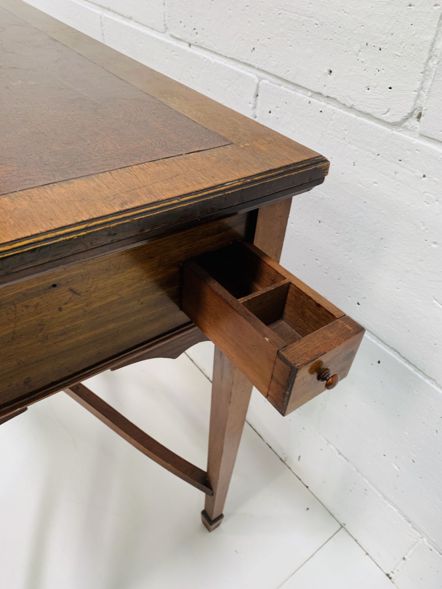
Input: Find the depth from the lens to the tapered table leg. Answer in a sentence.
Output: I'd estimate 1.54m.
